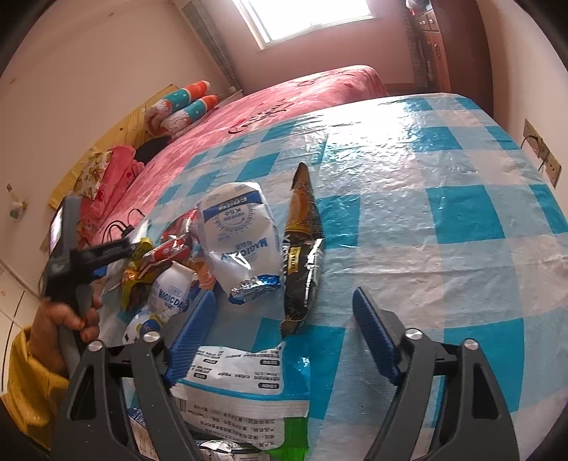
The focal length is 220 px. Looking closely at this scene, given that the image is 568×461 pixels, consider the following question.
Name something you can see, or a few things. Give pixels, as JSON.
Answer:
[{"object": "yellow sleeve", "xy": [32, 383]}]

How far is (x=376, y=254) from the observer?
5.33 inches

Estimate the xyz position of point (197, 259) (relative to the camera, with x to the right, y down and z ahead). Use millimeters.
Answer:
(-79, 22, 182)

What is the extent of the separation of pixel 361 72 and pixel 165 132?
5.713 feet

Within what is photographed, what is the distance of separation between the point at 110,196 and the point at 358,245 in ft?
5.785

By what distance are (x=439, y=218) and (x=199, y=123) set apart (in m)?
2.083

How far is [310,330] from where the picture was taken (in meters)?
0.122

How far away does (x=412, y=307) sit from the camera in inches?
4.06

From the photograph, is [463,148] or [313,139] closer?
[463,148]

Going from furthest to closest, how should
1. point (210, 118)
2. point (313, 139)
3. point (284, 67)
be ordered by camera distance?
point (284, 67) → point (210, 118) → point (313, 139)

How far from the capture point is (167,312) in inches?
5.44

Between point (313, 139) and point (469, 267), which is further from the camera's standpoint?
point (313, 139)

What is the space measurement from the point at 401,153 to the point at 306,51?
253.5cm

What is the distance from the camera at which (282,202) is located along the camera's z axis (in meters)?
0.213

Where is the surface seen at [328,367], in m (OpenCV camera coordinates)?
(0.023, 0.072, 0.102)

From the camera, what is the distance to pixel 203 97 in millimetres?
1785

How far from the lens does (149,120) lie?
5.343 ft

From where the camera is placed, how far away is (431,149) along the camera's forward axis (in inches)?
6.82
